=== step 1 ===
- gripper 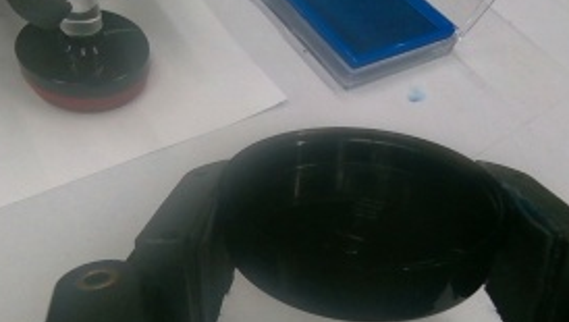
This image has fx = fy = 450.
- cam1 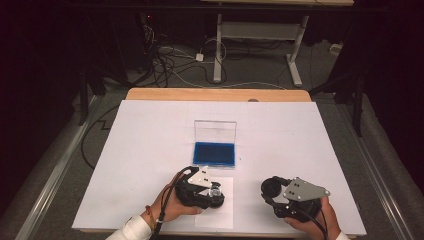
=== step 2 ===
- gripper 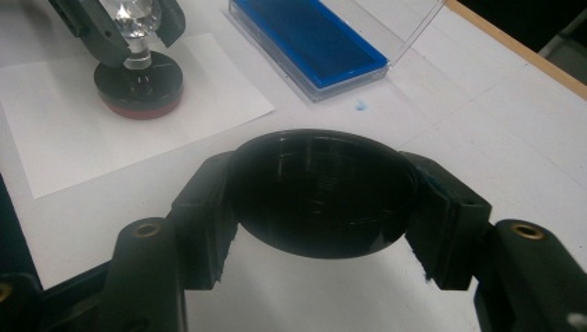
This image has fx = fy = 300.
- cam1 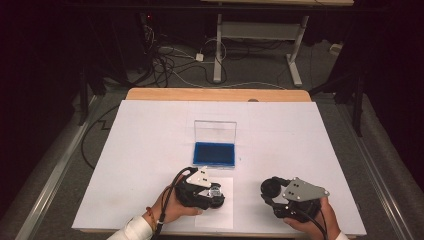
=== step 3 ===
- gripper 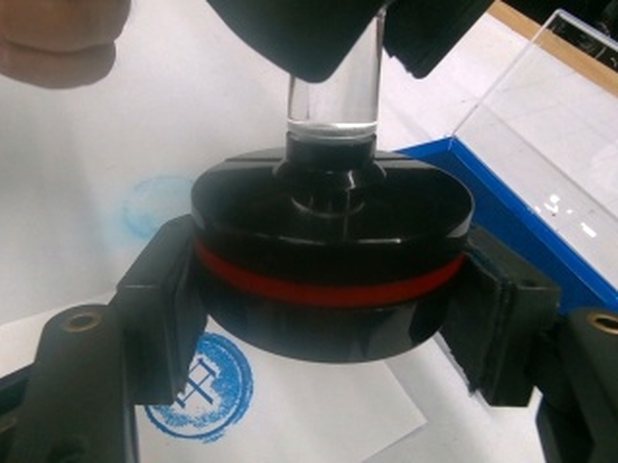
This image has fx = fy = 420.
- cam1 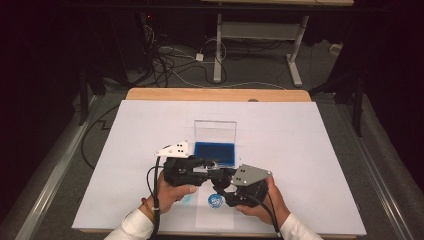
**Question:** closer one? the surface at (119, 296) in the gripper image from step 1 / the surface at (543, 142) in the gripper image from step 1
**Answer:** surface at (119, 296) in the gripper image from step 1

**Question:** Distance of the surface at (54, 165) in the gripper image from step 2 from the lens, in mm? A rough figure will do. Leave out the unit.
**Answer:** 164

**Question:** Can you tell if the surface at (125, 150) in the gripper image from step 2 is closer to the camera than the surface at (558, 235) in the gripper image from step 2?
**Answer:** Yep

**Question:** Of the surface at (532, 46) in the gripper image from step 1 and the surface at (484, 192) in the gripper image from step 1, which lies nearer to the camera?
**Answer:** surface at (484, 192) in the gripper image from step 1

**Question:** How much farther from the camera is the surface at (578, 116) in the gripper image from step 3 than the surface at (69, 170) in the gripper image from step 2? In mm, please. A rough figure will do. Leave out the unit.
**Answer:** 66

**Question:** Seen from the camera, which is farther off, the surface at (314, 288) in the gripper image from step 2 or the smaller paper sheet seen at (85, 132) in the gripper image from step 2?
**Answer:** smaller paper sheet seen at (85, 132) in the gripper image from step 2

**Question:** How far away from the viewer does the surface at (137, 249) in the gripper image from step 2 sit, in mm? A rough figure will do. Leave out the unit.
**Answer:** 62

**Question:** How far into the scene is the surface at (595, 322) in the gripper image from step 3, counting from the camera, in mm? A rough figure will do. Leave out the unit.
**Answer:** 68

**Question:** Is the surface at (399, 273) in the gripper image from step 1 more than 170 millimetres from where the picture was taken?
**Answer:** Nope

